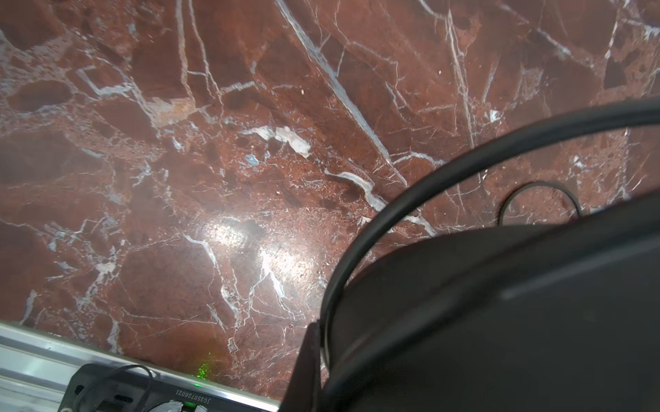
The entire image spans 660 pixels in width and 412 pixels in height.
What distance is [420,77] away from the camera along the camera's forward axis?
196 mm

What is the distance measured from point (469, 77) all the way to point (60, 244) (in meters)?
0.364

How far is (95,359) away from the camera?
21.0 cm

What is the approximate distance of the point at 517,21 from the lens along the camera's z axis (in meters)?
0.197

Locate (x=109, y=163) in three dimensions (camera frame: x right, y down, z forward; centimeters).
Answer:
(-16.8, -3.0, 17.7)

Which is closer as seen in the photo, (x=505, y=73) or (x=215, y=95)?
(x=215, y=95)

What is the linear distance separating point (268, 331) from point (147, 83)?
0.222 m

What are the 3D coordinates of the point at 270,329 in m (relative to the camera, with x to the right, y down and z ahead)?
(-0.058, 0.116, 0.230)

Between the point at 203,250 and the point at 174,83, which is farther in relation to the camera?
the point at 203,250

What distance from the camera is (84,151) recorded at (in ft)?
0.567

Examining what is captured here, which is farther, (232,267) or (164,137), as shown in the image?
(232,267)

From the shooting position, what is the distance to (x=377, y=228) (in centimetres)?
7.1

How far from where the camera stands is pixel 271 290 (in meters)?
0.221

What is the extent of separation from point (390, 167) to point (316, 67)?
10.0 centimetres

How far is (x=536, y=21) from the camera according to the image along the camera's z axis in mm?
199

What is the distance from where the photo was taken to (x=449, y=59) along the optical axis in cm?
19.6

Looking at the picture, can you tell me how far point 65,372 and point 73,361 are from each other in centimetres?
1.2

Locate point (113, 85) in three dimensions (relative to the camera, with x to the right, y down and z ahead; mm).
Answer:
(-155, -81, 166)

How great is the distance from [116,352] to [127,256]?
0.303ft

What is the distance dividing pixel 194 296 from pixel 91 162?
12.8 centimetres

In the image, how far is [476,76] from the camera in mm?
203
